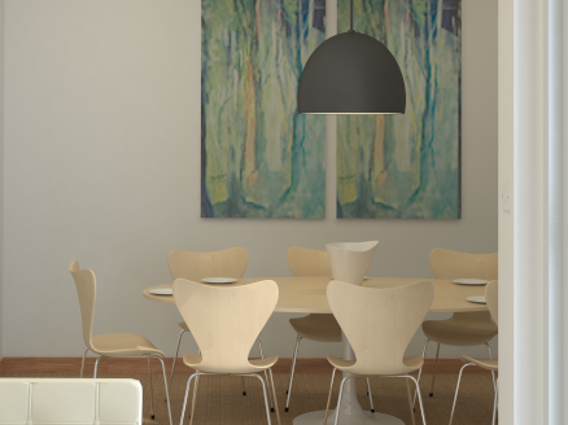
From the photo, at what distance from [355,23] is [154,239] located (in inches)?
77.2

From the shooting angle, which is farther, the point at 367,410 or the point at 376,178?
the point at 376,178

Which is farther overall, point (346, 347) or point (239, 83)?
point (239, 83)

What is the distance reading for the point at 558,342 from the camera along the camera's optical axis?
4.48 metres

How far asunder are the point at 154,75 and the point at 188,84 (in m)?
0.23

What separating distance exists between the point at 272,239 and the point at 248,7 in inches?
61.2

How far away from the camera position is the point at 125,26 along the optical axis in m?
7.54

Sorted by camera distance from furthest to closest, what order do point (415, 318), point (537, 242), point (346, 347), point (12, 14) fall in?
point (12, 14) → point (346, 347) → point (415, 318) → point (537, 242)

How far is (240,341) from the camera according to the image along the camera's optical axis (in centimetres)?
556

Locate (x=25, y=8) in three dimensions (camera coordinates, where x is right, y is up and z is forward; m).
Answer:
(-1.72, 1.36, 7.50)

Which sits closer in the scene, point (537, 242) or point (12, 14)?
point (537, 242)

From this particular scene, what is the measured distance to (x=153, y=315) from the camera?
769cm

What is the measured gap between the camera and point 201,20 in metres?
7.55

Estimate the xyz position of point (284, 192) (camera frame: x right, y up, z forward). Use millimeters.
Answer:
(2, 136, 7659)

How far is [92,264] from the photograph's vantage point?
7.65 meters

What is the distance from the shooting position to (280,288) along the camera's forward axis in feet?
21.4

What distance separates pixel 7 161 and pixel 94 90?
750mm

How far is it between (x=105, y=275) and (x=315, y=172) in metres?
1.56

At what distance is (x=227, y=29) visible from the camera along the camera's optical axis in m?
7.56

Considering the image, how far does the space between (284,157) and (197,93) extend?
0.72m

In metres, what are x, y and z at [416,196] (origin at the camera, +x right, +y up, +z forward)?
(0.88, 0.11, 7.71)

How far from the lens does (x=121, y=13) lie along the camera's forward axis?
753 cm

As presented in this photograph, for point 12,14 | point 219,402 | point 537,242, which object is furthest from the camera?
point 12,14
